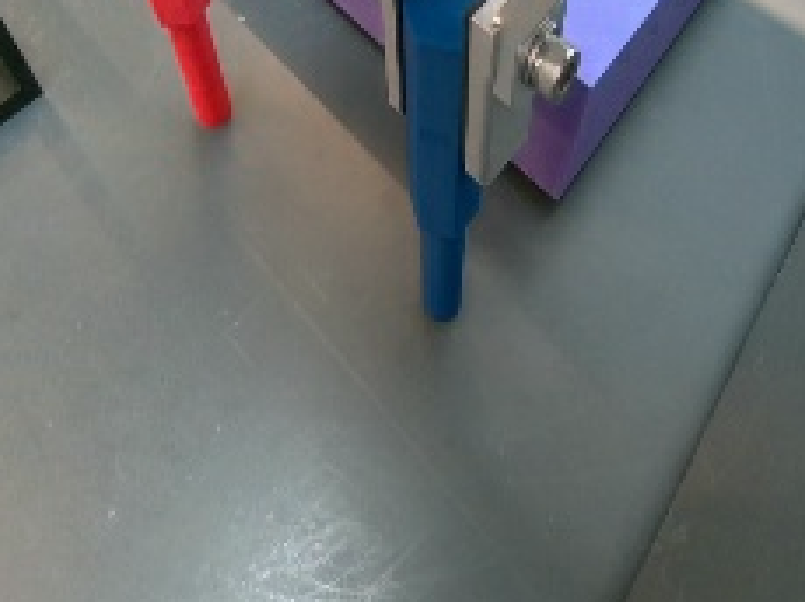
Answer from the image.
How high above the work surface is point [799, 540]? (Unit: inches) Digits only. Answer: 1.4
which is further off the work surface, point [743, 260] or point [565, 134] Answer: point [565, 134]
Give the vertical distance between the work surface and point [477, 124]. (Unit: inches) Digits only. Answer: 3.3
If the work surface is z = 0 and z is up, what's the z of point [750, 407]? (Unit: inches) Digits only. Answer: 0.7
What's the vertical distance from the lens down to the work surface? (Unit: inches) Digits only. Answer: 7.2
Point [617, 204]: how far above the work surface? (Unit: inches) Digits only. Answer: 0.0
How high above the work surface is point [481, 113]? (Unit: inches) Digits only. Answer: 3.5
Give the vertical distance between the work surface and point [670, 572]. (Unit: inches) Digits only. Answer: 0.6
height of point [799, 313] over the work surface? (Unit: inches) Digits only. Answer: 0.8
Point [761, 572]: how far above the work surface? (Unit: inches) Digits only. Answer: 1.3
